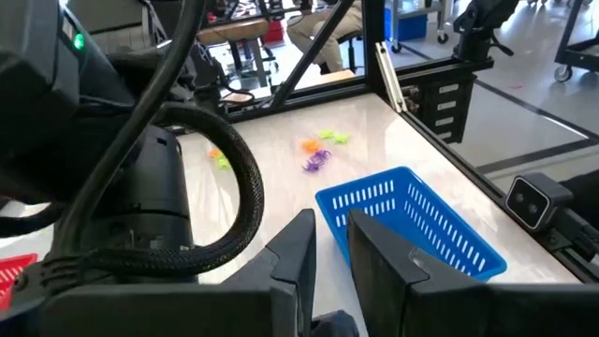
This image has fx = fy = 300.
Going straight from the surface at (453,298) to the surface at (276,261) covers 3.7 cm.
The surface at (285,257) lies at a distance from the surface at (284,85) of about 59.2 cm.
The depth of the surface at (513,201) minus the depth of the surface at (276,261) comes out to 26.1 cm.
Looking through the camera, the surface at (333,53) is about 226.8 cm away.
